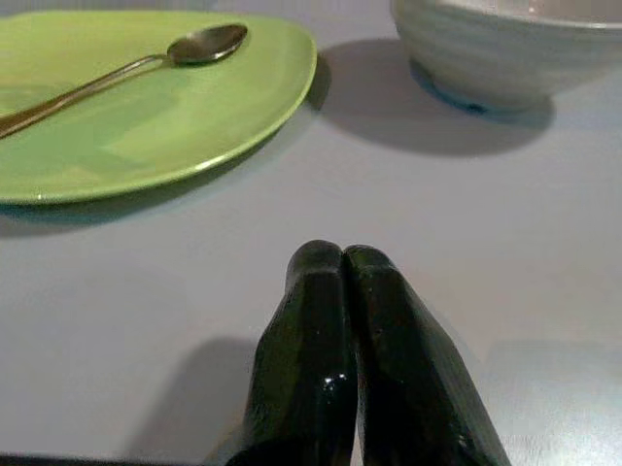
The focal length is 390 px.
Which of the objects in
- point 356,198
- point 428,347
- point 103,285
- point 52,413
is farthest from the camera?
point 356,198

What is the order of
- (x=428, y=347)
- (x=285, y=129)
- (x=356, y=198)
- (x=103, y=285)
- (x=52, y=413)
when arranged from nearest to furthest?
(x=428, y=347)
(x=52, y=413)
(x=103, y=285)
(x=356, y=198)
(x=285, y=129)

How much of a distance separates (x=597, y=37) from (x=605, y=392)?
135mm

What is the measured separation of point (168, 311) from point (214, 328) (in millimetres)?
16

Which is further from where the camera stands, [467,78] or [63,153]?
[467,78]

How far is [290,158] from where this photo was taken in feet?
0.570

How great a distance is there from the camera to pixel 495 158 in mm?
178

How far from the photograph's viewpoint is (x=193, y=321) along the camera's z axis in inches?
4.68

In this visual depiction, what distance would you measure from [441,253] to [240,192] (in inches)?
3.19

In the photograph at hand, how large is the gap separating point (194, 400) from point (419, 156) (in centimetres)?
13.6

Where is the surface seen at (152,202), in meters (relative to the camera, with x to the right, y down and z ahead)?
(-0.061, -0.010, 0.153)

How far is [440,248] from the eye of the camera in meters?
0.141

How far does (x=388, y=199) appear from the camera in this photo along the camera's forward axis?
158mm

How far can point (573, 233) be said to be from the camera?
0.485ft

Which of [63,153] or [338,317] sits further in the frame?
[63,153]

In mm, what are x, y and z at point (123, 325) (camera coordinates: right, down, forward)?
(-56, 30, 117)

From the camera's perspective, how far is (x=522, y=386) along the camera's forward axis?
0.107 meters

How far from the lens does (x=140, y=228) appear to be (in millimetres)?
144

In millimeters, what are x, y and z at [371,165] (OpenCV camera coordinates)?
(29, -27, 173)

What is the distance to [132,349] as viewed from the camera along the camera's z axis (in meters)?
0.112

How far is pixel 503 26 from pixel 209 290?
159 mm

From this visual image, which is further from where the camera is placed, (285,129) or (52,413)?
(285,129)

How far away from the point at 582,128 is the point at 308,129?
140mm
